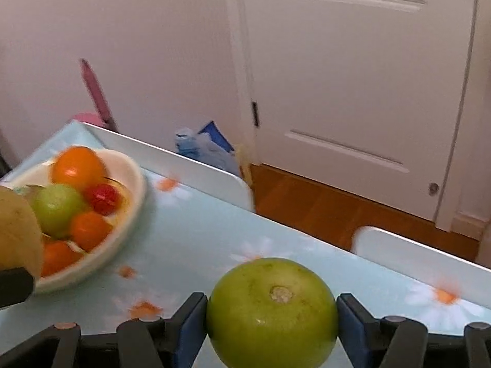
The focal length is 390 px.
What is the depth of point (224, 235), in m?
0.341
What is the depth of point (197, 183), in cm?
38.0
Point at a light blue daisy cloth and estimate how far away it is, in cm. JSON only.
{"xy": [190, 238], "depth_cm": 34.5}
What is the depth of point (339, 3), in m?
1.017
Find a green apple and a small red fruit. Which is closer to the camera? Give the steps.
Green apple: pixel (270, 315), depth ≈ 11.6 cm
Small red fruit: pixel (103, 198), depth ≈ 35.6 cm
Depths: 11.6 < 35.6
Closer: green apple
